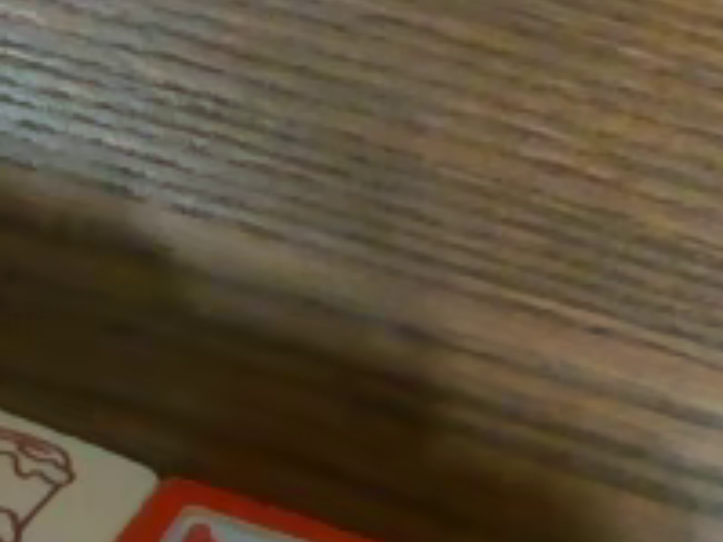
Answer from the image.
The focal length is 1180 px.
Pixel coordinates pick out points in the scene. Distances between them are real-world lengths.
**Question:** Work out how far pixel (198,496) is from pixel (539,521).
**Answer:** 3.4 cm

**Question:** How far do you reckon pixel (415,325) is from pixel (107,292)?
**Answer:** 3.1 cm

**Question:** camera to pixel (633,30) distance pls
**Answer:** 9.5 cm

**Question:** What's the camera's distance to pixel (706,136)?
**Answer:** 9.7 cm

